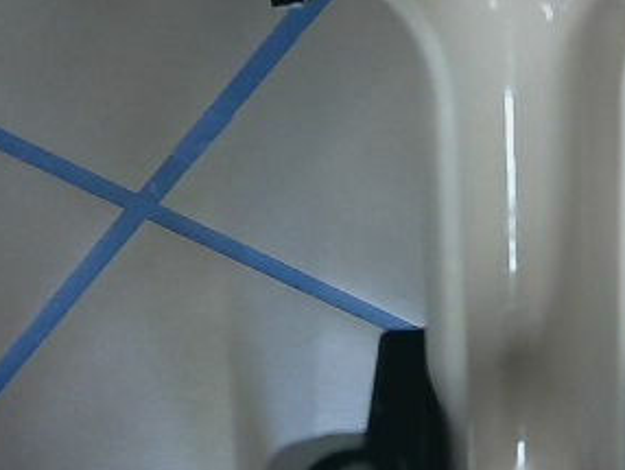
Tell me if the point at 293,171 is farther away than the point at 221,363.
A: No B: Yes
A
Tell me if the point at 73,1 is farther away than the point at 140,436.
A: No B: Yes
A
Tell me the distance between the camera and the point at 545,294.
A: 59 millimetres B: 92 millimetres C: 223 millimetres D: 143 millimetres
D
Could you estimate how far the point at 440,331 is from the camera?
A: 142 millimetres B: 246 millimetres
A
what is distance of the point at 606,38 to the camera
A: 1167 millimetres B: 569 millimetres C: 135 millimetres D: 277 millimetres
C
